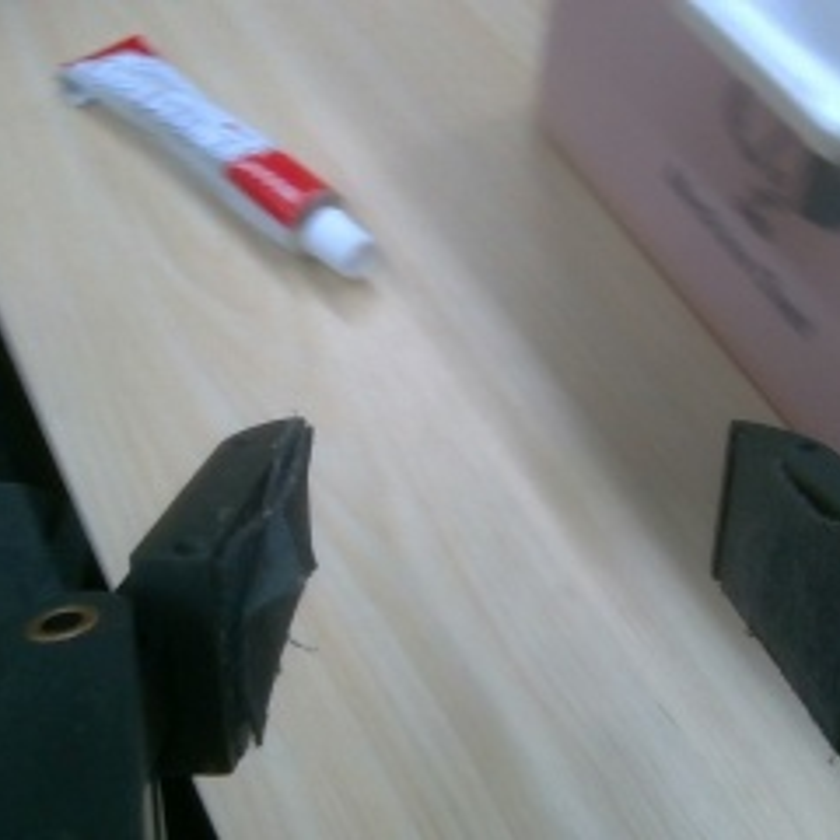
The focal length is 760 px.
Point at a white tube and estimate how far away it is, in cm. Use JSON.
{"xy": [127, 78], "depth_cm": 24.6}
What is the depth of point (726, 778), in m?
0.167
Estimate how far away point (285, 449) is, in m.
0.090
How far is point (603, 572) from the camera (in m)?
0.187
